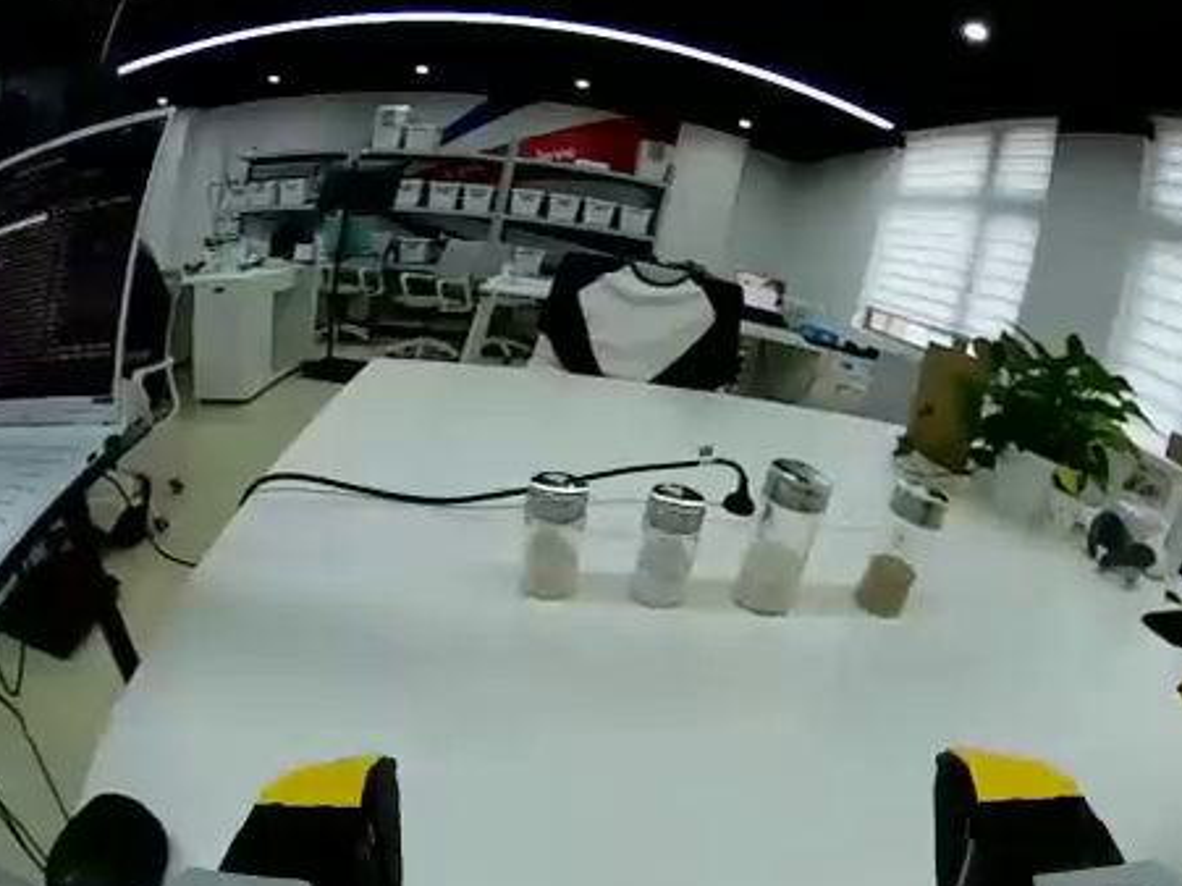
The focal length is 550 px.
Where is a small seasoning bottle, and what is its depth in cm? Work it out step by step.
Position in the image: (674, 512)
Edge pixels: (651, 606), (681, 487)
Span in pixels = √((681 − 651)² + (606 − 487)²) = 123 px
Physical span ≈ 9.8 cm
Depth = focal length × physical span / span in pixels = 550 × 9.8 / 123 = 43.8 cm
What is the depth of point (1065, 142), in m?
1.961
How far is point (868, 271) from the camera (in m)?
3.983
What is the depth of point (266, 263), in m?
2.645
